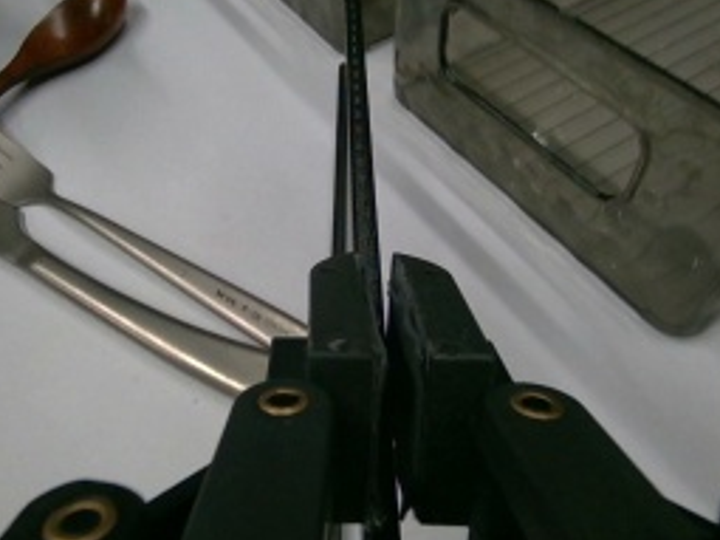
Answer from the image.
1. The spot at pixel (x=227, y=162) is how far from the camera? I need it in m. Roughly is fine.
0.24 m.
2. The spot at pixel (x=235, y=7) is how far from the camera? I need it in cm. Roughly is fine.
31 cm.
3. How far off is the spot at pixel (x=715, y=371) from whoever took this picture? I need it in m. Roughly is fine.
0.18 m.
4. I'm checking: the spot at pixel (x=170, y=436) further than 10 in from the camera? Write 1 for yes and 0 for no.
0
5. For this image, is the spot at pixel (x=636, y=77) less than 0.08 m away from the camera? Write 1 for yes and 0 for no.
0
